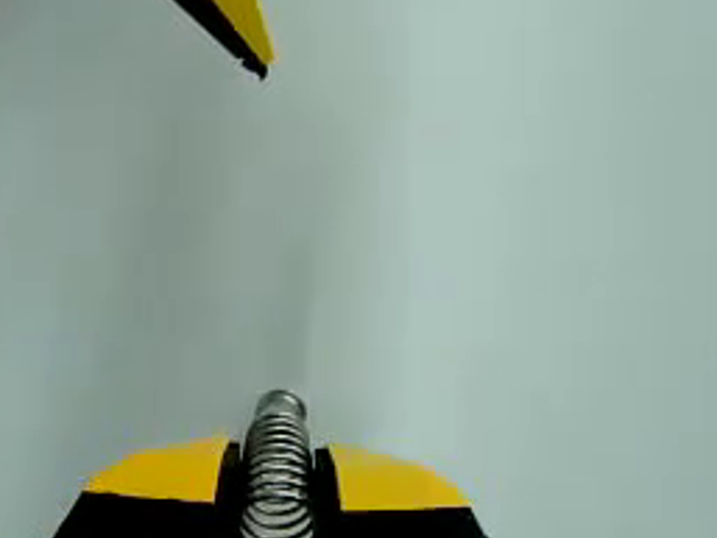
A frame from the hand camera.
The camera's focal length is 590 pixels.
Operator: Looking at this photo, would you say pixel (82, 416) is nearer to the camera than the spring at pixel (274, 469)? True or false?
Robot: False.
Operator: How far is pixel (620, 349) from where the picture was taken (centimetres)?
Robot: Roughly 22.1 centimetres.
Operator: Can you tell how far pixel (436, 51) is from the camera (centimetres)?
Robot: Roughly 23.0 centimetres.
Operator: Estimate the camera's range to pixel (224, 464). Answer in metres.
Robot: Roughly 0.101 metres.
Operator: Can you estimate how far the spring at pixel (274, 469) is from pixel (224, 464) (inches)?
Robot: Roughly 0.4 inches.
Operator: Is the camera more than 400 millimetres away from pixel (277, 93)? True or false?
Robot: False.
